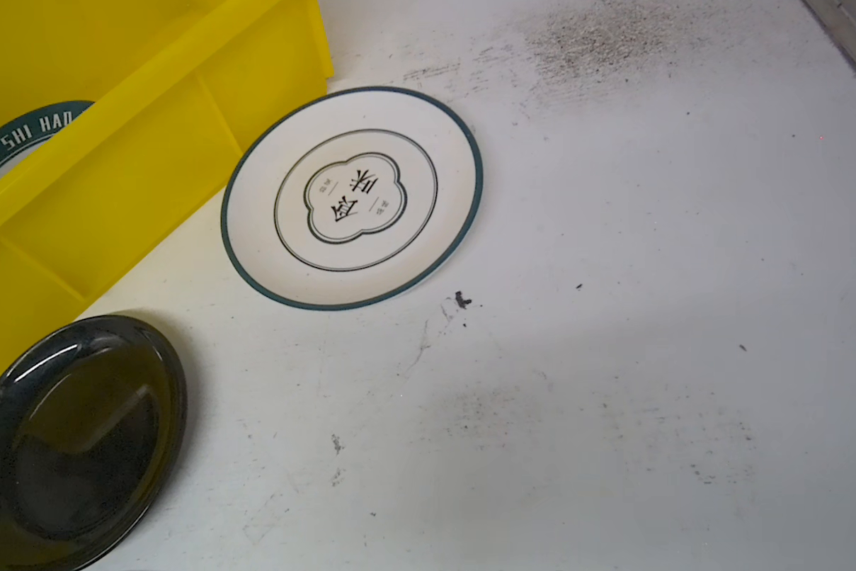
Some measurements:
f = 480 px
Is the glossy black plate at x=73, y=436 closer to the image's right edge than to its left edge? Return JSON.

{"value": "no"}

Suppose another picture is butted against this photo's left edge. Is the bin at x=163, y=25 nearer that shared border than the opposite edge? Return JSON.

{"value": "yes"}

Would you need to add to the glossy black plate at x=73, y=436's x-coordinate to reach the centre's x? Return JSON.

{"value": "yes"}

